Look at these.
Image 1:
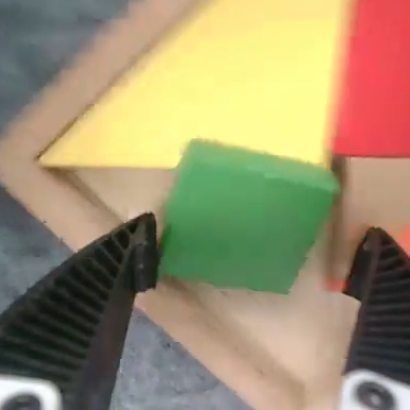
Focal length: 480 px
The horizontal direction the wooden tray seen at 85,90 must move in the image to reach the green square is right.
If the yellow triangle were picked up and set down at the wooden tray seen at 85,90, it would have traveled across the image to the left.
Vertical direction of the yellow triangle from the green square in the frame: up
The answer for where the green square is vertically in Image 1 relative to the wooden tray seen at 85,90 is down.
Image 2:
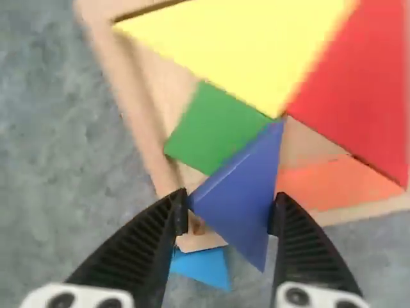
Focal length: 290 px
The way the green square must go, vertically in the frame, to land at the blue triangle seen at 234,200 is down.
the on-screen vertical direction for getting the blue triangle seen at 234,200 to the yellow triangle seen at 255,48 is up
